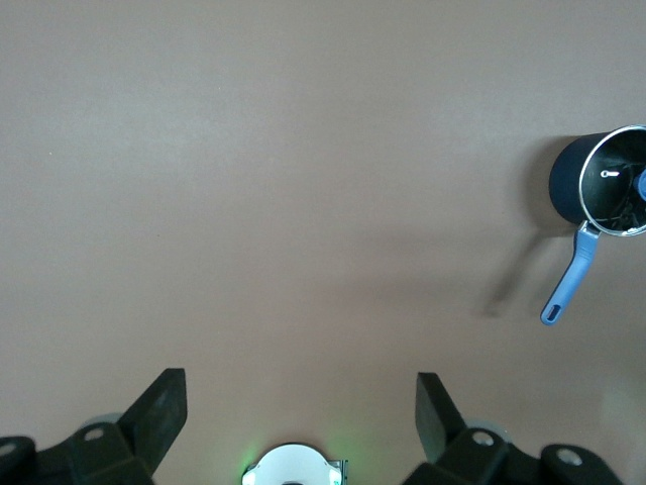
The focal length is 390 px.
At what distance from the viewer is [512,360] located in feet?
2.451

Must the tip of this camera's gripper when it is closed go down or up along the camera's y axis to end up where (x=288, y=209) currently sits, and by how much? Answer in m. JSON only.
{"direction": "up", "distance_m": 0.125}

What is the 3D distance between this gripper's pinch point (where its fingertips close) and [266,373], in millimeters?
582

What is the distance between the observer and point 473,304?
2.361 feet

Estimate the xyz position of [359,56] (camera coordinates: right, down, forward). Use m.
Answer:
(0.054, -0.306, 0.625)

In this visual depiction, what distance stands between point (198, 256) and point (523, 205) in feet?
1.886

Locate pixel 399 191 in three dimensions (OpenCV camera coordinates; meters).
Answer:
(0.125, -0.095, 0.670)

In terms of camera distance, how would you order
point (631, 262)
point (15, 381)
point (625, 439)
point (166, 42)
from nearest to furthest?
point (166, 42), point (15, 381), point (631, 262), point (625, 439)

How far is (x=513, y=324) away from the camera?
2.406 feet

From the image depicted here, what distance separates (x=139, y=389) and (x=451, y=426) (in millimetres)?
724

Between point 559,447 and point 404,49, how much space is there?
647 mm

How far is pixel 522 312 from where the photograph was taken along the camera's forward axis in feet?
2.396

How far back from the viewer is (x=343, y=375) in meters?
0.726

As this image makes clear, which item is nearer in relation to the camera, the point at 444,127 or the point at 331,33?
the point at 331,33

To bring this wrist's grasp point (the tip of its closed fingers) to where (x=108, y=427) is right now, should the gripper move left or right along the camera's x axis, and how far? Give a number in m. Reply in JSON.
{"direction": "left", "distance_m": 0.050}

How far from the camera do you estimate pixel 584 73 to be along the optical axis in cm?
65.6

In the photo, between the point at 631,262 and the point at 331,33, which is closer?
the point at 331,33

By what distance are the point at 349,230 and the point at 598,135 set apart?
0.428m

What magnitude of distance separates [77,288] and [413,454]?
0.693 meters

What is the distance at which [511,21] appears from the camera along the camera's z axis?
63.2cm

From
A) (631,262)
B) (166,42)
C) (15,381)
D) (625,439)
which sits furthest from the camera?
(625,439)

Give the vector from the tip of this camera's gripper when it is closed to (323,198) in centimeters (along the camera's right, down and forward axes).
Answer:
(0.6, -14.4, 49.8)

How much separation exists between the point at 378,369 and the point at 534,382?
31.5 cm

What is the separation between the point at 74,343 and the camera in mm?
675

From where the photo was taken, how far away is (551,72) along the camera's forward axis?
652 mm

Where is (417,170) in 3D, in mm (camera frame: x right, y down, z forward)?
(155, -130, 665)

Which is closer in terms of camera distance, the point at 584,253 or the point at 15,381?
the point at 584,253
